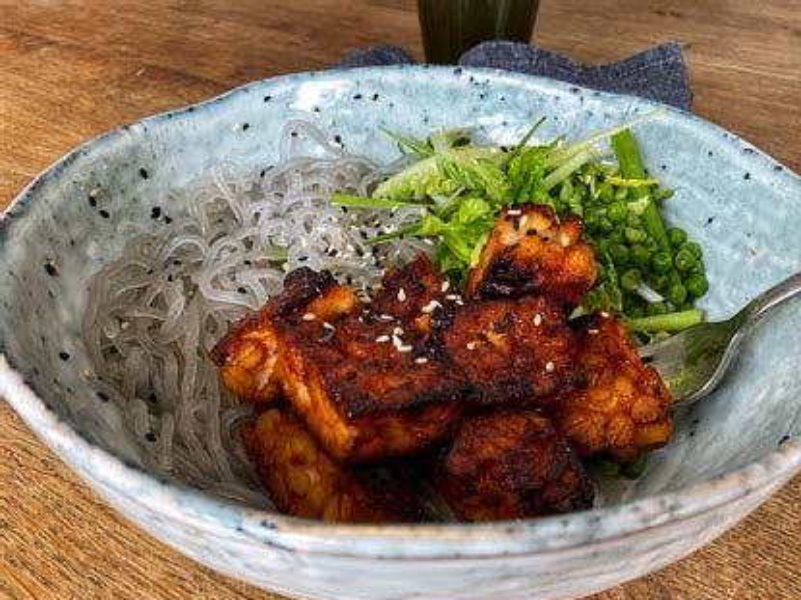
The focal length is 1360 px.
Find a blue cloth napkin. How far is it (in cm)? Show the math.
Position in the image: (551, 64)
Opposite edges: (342, 60), (686, 80)
Apparent span = √((686 - 342)² + (80 - 60)²) = 345 px
True span ≈ 14.0 cm
Distance = focal length × true span / apparent span = 1360 × 14.0 / 345 = 55.2 cm
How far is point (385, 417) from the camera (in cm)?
36.2
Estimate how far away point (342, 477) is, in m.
0.367
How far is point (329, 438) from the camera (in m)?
0.370
